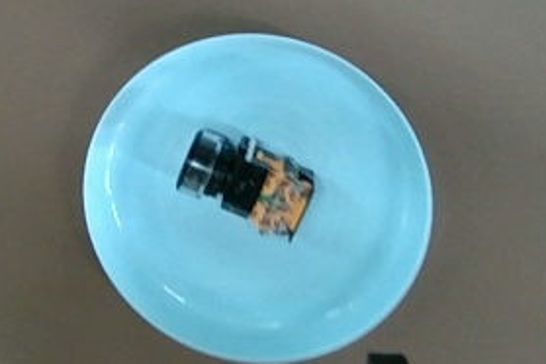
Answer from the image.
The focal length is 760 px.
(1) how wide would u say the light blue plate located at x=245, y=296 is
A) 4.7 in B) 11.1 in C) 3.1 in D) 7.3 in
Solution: D
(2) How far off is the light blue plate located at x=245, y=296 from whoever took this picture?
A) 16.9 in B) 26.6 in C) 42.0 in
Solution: A
